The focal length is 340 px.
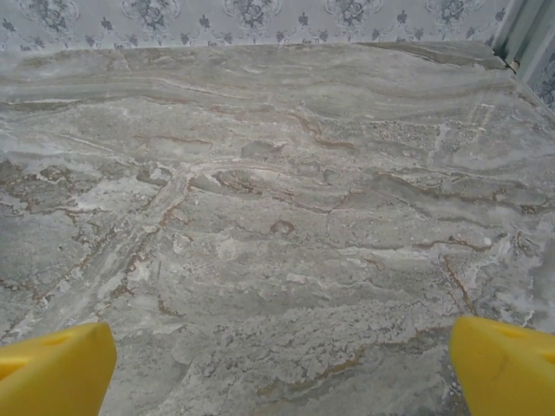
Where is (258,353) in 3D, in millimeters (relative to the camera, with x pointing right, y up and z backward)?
(-10, -70, -163)

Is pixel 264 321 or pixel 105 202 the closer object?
pixel 264 321

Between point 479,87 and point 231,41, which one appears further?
point 231,41

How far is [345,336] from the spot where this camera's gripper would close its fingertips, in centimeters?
8.6

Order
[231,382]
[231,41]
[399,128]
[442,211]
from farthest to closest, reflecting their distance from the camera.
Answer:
1. [231,41]
2. [399,128]
3. [442,211]
4. [231,382]

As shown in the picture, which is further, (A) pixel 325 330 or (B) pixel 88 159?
(B) pixel 88 159

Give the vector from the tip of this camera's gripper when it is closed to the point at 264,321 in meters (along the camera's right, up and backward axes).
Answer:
(-0.008, -0.022, -0.080)

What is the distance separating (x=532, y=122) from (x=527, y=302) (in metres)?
0.179

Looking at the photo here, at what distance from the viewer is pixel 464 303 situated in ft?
0.583

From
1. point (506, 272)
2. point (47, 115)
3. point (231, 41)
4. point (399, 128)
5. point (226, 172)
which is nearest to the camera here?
point (506, 272)

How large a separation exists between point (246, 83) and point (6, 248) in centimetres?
23.5

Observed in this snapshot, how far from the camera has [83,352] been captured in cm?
8.1

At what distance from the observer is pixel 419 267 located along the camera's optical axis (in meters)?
0.193

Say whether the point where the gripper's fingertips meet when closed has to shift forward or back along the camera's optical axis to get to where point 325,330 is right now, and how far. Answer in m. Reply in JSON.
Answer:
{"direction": "forward", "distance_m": 0.076}

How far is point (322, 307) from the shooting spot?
178 mm

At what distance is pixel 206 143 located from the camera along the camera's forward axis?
0.883ft

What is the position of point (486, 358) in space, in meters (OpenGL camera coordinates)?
(0.049, -0.036, -0.079)

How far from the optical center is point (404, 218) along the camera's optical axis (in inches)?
8.50

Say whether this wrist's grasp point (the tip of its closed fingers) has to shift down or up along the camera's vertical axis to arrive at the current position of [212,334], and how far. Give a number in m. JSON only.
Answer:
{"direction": "down", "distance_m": 0.028}

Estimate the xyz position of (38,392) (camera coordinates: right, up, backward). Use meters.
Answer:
(-0.048, -0.037, -0.067)

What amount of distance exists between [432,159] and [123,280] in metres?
0.226

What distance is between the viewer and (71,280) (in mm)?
190

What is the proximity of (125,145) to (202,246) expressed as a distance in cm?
12.5

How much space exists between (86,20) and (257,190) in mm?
334

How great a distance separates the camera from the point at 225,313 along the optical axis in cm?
17.7

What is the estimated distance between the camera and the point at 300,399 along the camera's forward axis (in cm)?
14.9

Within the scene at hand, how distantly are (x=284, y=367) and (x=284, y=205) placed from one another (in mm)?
101
